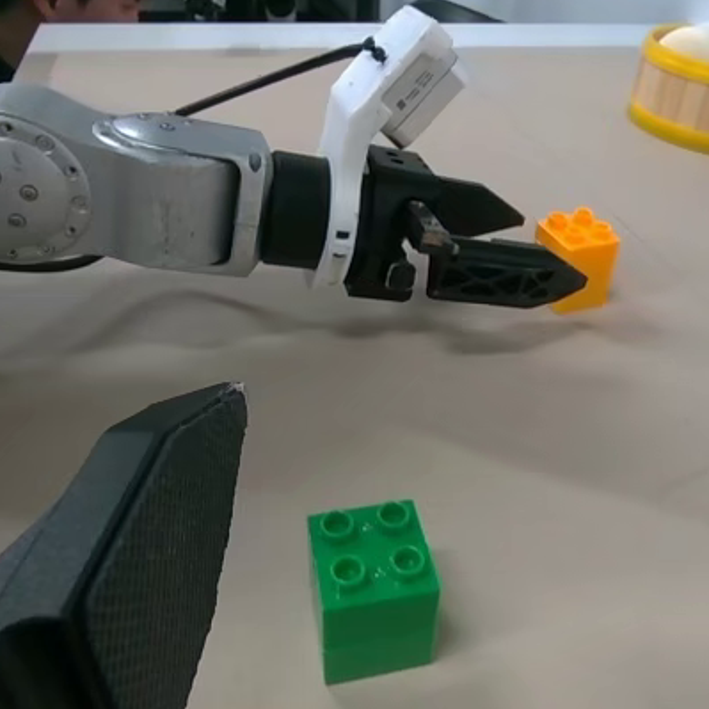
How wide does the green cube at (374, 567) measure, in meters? About 0.032 m
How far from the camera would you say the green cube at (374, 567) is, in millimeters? About 190 mm
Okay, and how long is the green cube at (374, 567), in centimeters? About 4.6 cm
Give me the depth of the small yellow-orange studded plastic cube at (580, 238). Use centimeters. About 34.9 cm
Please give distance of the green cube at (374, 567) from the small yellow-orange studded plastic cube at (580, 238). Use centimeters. About 21.4 cm
